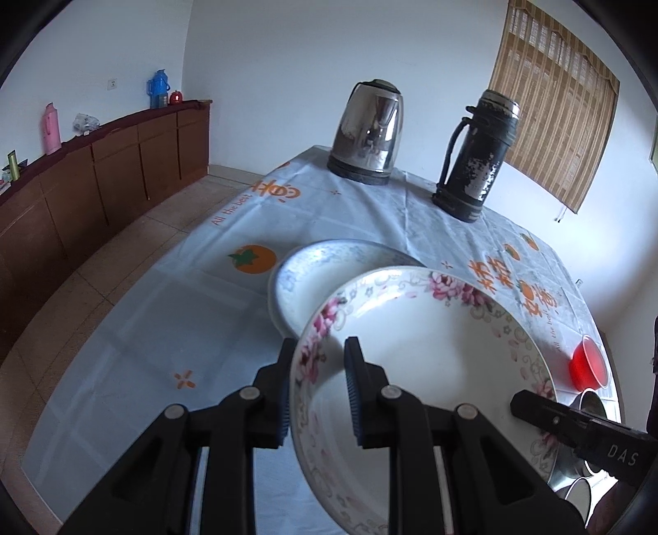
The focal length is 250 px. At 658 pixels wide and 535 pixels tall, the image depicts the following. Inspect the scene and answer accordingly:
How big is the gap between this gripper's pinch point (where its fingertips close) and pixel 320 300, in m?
0.125

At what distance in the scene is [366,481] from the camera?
0.288ft

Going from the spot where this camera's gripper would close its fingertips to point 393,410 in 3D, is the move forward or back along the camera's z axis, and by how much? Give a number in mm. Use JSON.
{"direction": "back", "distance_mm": 61}

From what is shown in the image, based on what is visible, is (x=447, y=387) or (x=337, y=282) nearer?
(x=447, y=387)

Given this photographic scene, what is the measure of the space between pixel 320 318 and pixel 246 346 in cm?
12.6

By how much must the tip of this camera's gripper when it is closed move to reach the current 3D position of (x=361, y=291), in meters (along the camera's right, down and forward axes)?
(0.023, -0.029, 0.011)

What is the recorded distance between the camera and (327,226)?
37.5 cm

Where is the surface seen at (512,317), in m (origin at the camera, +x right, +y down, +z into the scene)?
(0.143, 0.027, 0.147)

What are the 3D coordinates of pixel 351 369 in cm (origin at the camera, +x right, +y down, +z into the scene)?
(1.2, 3.5, 9.7)

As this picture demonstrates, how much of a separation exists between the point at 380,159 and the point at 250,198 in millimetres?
316

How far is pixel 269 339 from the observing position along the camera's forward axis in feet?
0.741

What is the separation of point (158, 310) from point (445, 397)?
0.262 metres

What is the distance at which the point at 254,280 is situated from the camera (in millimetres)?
273

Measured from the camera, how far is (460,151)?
0.464m

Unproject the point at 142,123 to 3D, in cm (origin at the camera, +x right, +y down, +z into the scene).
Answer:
(-125.3, -110.0, 115.6)

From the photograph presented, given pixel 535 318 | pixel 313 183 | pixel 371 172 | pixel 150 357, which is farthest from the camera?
pixel 371 172

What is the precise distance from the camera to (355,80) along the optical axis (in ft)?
4.366

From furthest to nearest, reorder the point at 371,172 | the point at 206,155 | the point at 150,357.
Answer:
the point at 206,155, the point at 371,172, the point at 150,357

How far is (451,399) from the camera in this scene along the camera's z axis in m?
0.131

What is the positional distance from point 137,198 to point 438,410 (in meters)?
2.125

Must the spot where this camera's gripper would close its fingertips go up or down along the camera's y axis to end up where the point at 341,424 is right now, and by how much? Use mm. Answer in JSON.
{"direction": "down", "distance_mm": 35}

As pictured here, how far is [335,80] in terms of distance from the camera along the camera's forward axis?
4.491 feet

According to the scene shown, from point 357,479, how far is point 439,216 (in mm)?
535

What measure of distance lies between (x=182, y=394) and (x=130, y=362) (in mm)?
63

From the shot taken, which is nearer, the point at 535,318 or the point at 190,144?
the point at 535,318

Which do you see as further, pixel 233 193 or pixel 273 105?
pixel 233 193

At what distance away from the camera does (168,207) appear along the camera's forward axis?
5.667 ft
